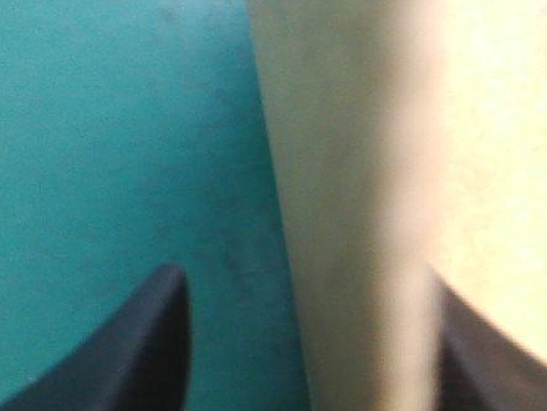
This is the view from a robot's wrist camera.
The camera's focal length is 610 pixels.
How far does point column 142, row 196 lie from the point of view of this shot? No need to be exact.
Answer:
18 cm
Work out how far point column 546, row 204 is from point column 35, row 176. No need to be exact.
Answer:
14 cm
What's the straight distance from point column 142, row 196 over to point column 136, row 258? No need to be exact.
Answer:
2 cm
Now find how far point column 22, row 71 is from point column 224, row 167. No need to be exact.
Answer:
6 cm
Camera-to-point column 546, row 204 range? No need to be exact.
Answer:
17 cm
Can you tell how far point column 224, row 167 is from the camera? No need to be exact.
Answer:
18 cm
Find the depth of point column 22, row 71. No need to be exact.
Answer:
17 cm
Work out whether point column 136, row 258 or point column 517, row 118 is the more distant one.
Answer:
Point column 136, row 258
